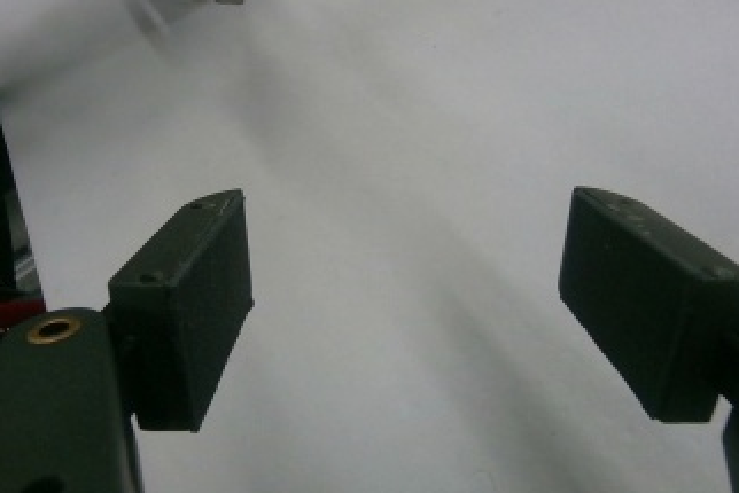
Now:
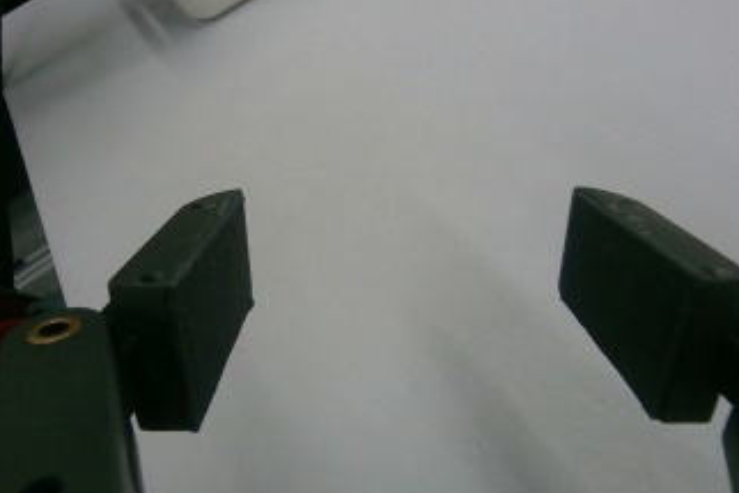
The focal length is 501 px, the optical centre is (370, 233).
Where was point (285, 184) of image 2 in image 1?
[283, 180]
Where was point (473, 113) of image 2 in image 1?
[489, 101]
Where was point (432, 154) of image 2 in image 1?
[444, 147]
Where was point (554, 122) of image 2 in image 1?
[580, 111]
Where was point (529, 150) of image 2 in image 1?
[552, 142]
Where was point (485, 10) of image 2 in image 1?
out of view
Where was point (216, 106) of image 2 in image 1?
[210, 95]
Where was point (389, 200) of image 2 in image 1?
[396, 199]
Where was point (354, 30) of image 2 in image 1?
[358, 11]
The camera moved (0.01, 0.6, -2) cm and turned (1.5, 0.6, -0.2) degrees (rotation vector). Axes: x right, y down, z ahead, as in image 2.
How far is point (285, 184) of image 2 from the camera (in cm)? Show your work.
In image 1: (283, 180)
Lens distortion: small
Corrected for the turn = (283, 180) rotated by (-1.5, -0.6, 0.2) degrees = (278, 193)
Disparity in y = 193 − 184 = 9 px, too small to triangulate
Depth by eye ≈ 24.0 cm
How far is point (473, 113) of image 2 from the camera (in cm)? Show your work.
In image 1: (489, 101)
Lens distortion: small
Corrected for the turn = (489, 101) rotated by (-1.5, -0.6, 0.2) degrees = (483, 116)
Disparity in x = 483 − 473 = 10 px
Pixels from centre = 483 − 370 = 113 px
Depth = (focal length × move right − pixels from centre × move ahead) / disparity = (501 × 0.01 − 113 × (-2)) / 10 = (5.01 − (-226)) / 10 = 231.01 / 10 = 23.1 cm
